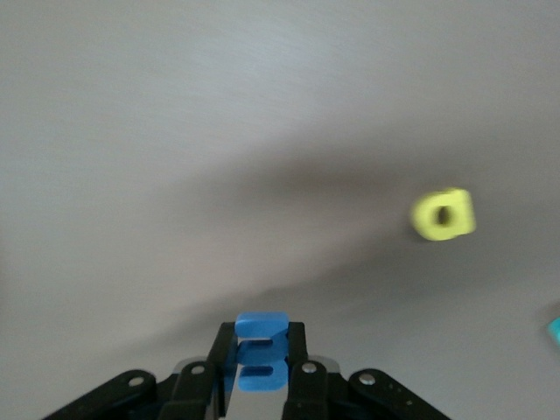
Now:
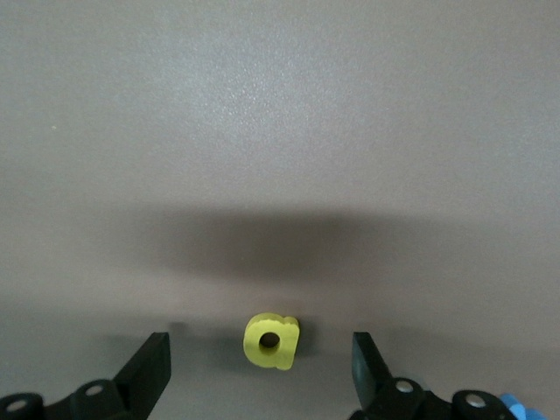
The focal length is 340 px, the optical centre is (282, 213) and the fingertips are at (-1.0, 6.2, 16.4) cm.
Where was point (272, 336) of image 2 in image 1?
[443, 209]
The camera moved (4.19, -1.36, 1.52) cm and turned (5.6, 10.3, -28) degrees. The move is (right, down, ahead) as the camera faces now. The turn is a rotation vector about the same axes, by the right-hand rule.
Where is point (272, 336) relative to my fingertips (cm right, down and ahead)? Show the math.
Match in image 1: (443, 209)
Lens distortion: small
Without the rotation = (443, 209) rotated by (-5.6, -10.3, 28) degrees = (354, 299)
Parallax in x = 354 - 272 = 82 px
Pixels from centre = 354 - 282 = 72 px
Depth = (focal length * move right - pixels from centre * move ahead) / parallax = (340 * 4.19 - 72 * 1.52) / 82 = (1424.6 - 109.44) / 82 = 1315.16 / 82 = 16.0 cm
Right of the camera = (x - centre x) * depth / focal length = (272 - 282) * 16.0 / 340 = -0.5 cm
Down from the camera = (y - centre y) * depth / focal length = (336 - 213) * 16.0 / 340 = 5.8 cm
From the fingertips = (right, down, depth) - fingertips = (-0.5, 5.8, 16.0) - (-1.0, 6.2, 16.4) = (0.5, -0.4, -0.4) cm
Between the fingers? yes
